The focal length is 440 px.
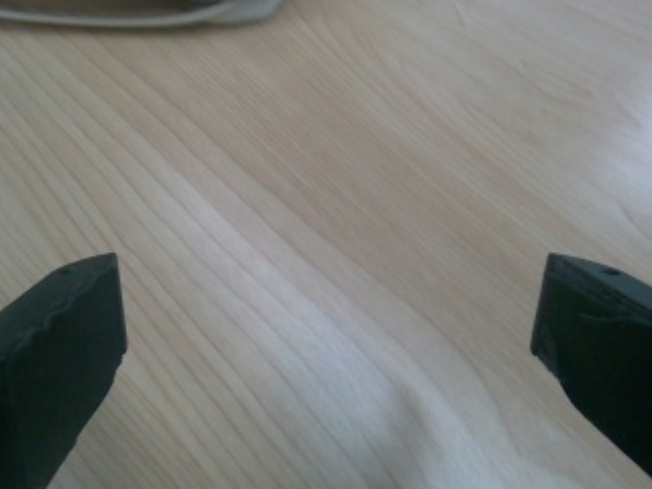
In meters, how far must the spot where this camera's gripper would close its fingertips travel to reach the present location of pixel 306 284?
0.05

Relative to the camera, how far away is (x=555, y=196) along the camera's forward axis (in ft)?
0.62

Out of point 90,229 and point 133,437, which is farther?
point 90,229

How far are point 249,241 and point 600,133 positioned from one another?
166mm

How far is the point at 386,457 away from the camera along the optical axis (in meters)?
0.13

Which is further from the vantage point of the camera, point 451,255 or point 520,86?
point 520,86

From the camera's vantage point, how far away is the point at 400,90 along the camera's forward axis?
8.37 inches

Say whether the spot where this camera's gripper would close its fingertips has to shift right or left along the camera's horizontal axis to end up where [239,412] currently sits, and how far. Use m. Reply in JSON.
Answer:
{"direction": "left", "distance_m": 0.026}

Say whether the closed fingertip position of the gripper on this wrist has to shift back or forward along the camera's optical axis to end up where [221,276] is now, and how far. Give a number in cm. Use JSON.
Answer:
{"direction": "forward", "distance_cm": 4.3}

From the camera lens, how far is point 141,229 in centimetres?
16.2

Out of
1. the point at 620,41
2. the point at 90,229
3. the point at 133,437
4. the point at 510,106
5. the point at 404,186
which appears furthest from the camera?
the point at 620,41

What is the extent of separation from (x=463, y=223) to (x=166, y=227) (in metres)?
0.12

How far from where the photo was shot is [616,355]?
7.6 centimetres

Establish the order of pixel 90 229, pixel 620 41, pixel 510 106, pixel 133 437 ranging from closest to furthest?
pixel 133 437, pixel 90 229, pixel 510 106, pixel 620 41

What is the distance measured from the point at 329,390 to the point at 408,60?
16.6 centimetres

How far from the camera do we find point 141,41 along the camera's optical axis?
0.702 feet

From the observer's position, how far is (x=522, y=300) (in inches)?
6.46

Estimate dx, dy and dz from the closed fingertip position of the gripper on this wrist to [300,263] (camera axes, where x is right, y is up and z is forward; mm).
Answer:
(-9, -1, 49)

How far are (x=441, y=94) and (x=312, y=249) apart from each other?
105 millimetres

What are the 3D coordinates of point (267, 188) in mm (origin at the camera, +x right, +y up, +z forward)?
(-24, 23, 177)

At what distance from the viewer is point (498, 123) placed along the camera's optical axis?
0.21 meters

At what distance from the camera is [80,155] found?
176mm

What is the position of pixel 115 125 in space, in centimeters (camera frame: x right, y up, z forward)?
(-9.2, 5.2, 18.6)

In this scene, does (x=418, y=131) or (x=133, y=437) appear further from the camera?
(x=418, y=131)

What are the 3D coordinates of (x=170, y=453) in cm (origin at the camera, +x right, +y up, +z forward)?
(-4.6, -6.2, 12.7)

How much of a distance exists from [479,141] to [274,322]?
0.12m

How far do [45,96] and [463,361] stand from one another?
20.6 cm
